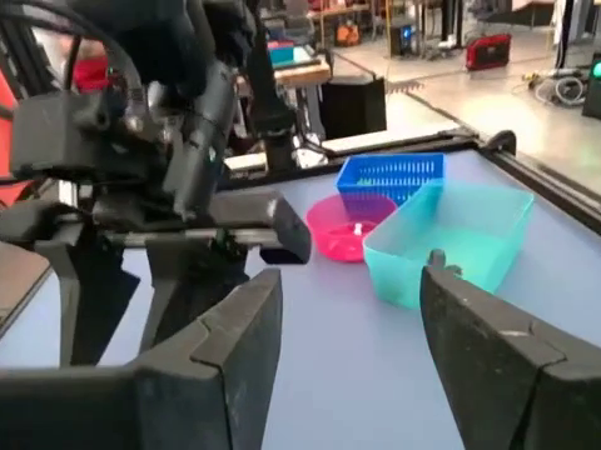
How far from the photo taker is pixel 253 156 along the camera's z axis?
0.89m

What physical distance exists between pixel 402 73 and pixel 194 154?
511.9 cm

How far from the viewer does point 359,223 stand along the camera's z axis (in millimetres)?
575

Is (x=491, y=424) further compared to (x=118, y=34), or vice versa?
(x=118, y=34)

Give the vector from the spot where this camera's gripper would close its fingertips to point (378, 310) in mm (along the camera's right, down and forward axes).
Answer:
(67, 70, 311)

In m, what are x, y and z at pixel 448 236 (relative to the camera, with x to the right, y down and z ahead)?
(0.189, 0.015, 0.514)

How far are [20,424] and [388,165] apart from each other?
0.63 meters

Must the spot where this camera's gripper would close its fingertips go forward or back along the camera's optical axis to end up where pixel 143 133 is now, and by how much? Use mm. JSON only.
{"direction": "forward", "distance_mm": 85}

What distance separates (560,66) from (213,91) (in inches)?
176.99

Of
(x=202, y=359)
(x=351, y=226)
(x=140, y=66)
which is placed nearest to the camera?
(x=202, y=359)

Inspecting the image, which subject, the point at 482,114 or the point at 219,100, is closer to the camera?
the point at 219,100

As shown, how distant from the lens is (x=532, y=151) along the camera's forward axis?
278.9cm

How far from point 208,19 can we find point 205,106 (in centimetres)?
6.0

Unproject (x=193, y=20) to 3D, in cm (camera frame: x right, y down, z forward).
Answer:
(-5.8, -11.2, 22.3)

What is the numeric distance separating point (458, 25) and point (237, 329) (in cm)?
599.7

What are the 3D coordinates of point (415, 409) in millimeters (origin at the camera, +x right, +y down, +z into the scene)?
(90, 145, 315)

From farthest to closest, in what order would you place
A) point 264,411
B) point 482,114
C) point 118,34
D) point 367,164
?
1. point 482,114
2. point 367,164
3. point 118,34
4. point 264,411

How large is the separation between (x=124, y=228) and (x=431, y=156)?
19.94 inches

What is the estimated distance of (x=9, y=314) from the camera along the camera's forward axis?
0.53 meters

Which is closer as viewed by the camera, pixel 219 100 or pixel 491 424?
pixel 491 424

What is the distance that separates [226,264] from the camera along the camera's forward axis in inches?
8.31

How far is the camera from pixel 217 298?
0.22m

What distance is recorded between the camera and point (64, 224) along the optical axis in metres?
0.24

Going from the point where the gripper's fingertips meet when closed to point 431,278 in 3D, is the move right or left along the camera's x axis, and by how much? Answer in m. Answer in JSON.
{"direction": "right", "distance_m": 0.018}

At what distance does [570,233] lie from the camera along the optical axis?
48.2 centimetres

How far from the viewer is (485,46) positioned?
4720 millimetres

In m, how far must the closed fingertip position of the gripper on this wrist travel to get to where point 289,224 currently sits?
0.09
